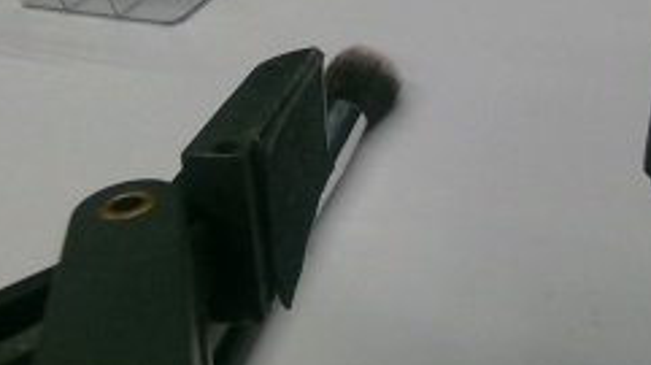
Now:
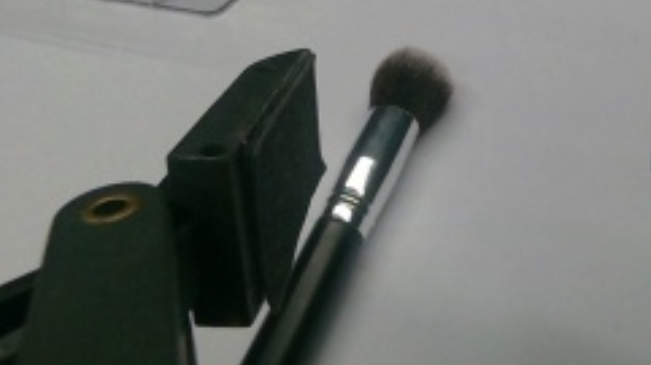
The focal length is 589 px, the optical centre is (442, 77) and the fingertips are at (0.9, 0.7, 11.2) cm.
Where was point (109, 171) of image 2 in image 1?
[65, 174]
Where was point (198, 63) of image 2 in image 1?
[158, 70]
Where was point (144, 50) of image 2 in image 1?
[105, 59]
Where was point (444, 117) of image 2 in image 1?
[393, 112]
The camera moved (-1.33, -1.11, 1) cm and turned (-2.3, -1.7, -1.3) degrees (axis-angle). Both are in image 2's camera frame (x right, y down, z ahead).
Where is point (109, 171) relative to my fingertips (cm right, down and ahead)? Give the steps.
In image 1: (65, 174)
Lens distortion: small
Without the rotation = (65, 174) rotated by (2.3, 1.7, 1.3) degrees = (89, 140)
Shift in y = 140 - 171 = -31 px
Pixels from centre = 140 - 77 = 63 px
Depth = (focal length × move down - pixels from centre × move ahead) / shift = (589 × (-1.11) - 63 × 1) / (-31) = (-653.79 - 63) / (-31) = -716.79 / (-31) = 23.1 cm
Right of the camera = (x - centre x) × depth / focal length = (109 - 442) × 23.1 / 589 = -13.1 cm
Down from the camera = (y - centre y) × depth / focal length = (171 - 77) × 23.1 / 589 = 3.7 cm
From the fingertips = (right, down, depth) - fingertips = (-13.1, 3.7, 23.1) - (0.9, 0.7, 11.2) = (-14.0, 3.0, 11.9) cm
Between the fingers? no
